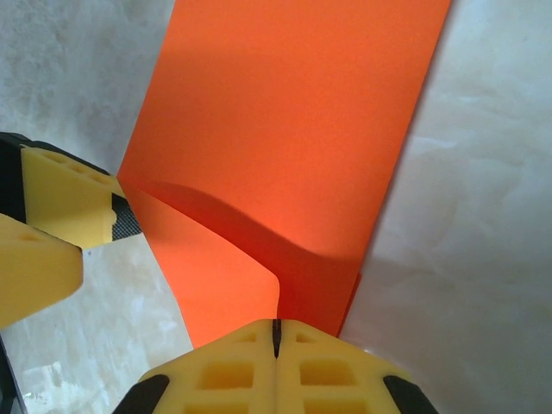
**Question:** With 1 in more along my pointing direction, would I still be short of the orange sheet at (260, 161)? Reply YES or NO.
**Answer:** YES

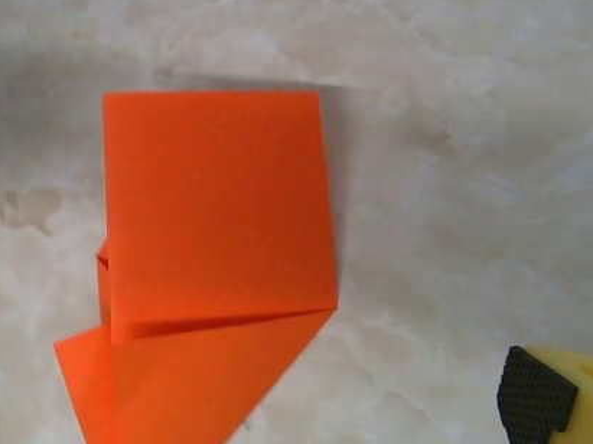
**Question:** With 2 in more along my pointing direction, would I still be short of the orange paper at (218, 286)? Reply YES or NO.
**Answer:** YES

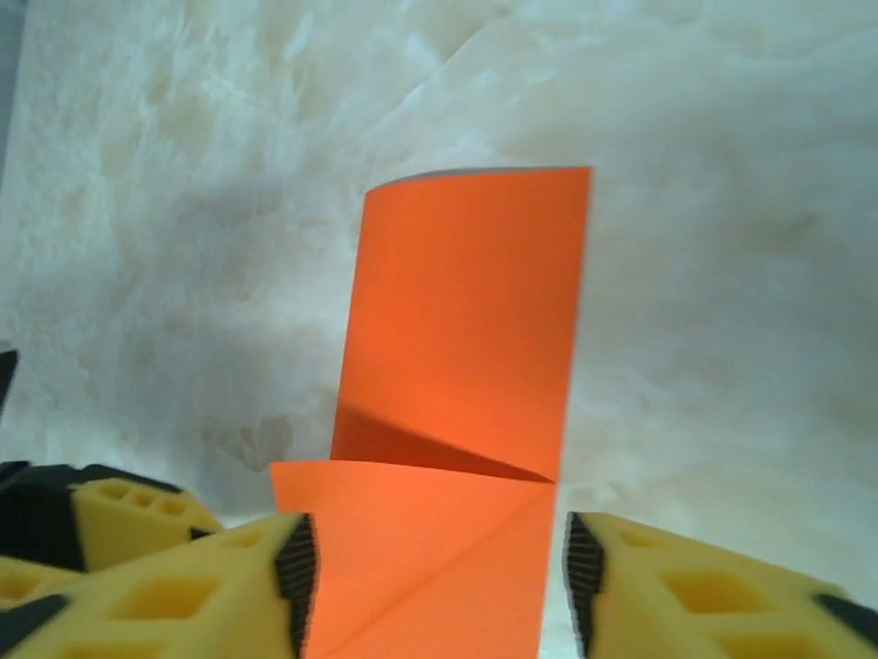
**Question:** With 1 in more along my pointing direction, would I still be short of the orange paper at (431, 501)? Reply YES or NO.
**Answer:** YES

